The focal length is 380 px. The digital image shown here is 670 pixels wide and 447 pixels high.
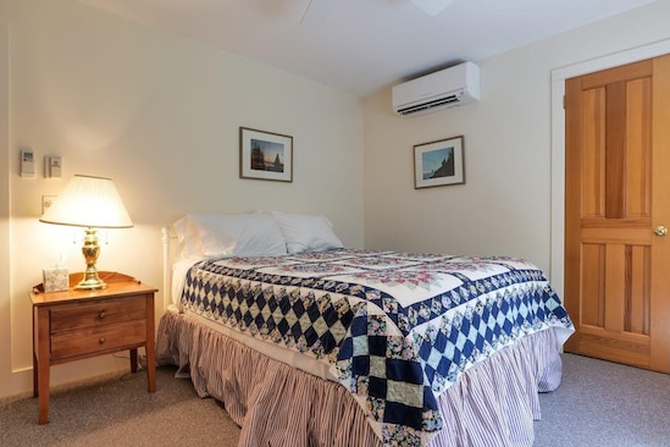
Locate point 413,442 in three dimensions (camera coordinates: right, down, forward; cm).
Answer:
(23, 64, 108)

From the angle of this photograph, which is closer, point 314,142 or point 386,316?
point 386,316

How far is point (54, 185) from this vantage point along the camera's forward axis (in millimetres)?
2264

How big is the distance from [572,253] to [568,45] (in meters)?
1.50

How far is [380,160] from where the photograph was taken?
12.9ft

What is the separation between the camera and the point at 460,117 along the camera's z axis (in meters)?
3.27

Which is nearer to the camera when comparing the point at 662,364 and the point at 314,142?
the point at 662,364

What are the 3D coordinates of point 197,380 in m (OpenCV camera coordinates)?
(-0.76, 0.87, 2.10)

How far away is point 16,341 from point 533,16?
375 centimetres

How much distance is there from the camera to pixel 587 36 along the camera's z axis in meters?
2.57

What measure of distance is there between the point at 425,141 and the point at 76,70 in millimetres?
2701

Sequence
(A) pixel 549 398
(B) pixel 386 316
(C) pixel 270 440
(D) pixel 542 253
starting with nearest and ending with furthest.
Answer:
(B) pixel 386 316
(C) pixel 270 440
(A) pixel 549 398
(D) pixel 542 253

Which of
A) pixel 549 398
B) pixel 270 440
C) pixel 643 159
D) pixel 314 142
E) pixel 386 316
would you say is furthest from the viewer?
pixel 314 142

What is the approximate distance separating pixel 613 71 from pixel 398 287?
7.73 feet

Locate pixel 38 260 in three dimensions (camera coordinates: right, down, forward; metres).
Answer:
(-1.70, 0.21, 2.22)

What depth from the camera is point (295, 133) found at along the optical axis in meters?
3.47

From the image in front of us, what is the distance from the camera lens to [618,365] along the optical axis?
2.41 meters

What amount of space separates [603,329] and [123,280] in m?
3.20

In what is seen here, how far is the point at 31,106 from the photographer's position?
2.19 meters

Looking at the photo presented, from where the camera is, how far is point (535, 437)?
1611 millimetres

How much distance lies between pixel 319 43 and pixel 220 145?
1095 mm

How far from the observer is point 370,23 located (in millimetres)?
2603

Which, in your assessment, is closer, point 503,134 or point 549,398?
point 549,398
